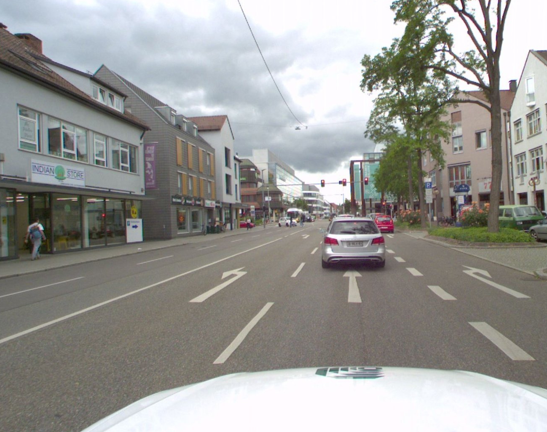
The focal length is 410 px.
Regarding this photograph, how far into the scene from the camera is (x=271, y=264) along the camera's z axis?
517 inches

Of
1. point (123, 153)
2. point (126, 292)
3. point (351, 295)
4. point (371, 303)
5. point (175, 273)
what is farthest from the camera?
point (123, 153)

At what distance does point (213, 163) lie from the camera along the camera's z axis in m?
44.5

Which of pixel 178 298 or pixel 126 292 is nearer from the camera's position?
pixel 178 298

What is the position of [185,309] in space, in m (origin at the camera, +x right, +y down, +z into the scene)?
(-1.38, 1.52, 7.09)

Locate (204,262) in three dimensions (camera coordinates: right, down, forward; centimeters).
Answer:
(-224, 155, 1457)

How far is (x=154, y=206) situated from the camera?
3413 cm

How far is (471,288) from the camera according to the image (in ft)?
25.3

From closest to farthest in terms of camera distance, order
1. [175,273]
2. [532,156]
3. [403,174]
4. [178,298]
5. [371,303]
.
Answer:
[371,303]
[178,298]
[175,273]
[532,156]
[403,174]

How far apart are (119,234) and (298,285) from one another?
71.1 ft

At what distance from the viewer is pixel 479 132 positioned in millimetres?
45273

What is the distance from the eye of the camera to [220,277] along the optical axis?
34.4 feet

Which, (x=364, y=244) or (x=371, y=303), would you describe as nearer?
(x=371, y=303)

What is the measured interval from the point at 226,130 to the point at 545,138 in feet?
112

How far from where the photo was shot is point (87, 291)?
387 inches

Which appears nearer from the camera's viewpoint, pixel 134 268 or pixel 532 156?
pixel 134 268

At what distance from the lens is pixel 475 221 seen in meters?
19.9

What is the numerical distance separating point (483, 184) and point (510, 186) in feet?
11.0

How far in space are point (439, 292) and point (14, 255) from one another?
18.2m

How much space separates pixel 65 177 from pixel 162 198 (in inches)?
522

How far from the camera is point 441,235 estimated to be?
21382mm

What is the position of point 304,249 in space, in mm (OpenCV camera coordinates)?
(1481, 1475, 18119)

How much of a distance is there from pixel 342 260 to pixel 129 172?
70.6ft
